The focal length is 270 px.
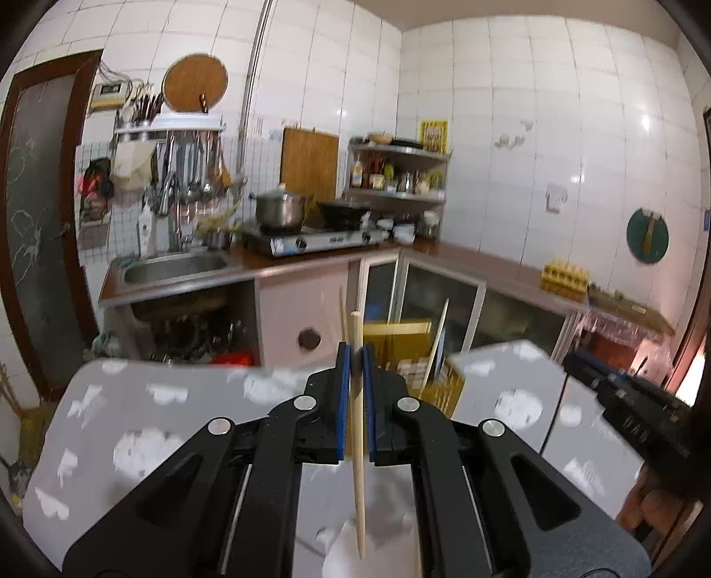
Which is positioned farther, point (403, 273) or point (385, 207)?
point (385, 207)

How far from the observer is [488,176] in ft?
5.403

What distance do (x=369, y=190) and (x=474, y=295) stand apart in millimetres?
1008

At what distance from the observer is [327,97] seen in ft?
5.098

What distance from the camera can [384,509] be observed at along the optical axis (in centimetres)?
23.9

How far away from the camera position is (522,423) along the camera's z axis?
1.190 feet

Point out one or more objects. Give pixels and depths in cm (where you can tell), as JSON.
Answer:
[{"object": "sink", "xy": [173, 266], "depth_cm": 95.6}, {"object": "pale wooden chopstick", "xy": [358, 445]}, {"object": "pot", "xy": [280, 209], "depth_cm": 120.2}, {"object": "table", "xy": [178, 423], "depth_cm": 30.5}]

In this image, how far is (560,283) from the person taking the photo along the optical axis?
119.6 centimetres

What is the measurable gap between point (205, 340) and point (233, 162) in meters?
0.986

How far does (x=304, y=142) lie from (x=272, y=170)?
0.284m

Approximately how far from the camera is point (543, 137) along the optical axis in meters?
1.286

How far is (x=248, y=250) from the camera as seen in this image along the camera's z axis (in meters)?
1.254

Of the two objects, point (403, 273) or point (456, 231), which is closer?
point (403, 273)

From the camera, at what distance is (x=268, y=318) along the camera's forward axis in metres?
1.140

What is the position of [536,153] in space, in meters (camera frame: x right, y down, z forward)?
(1.179, -0.843, 1.357)

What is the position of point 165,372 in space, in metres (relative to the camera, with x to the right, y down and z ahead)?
(-0.346, 0.163, 0.394)

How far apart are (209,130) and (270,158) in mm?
433

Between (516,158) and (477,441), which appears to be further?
(516,158)
